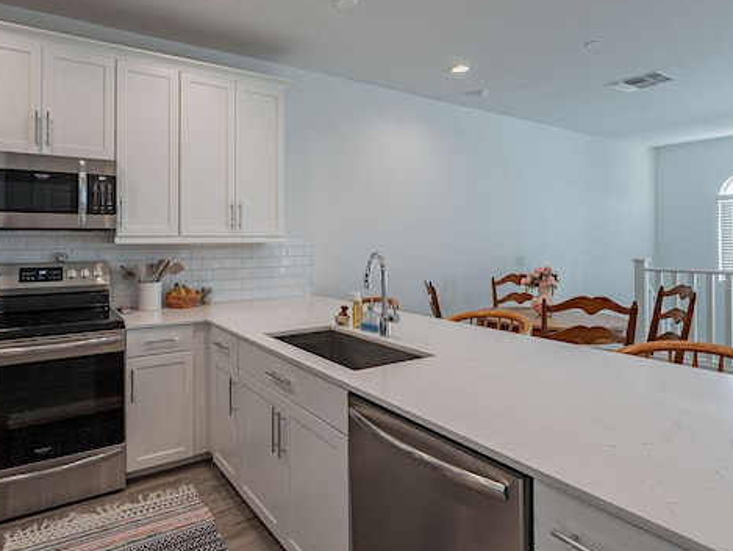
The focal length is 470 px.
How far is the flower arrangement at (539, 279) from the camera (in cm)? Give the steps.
Edges: (523, 278), (559, 278)
Actual span ≈ 27.5 cm
Apparent span = 559 - 523 = 36 px
Distance = focal length * actual span / apparent span = 470 * 27.5 / 36 = 359.0 cm
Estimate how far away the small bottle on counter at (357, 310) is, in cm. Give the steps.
Edges: (357, 291), (357, 328)
Actual span ≈ 18.6 cm
Apparent span = 328 - 291 = 37 px
Distance = focal length * actual span / apparent span = 470 * 18.6 / 37 = 236.3 cm
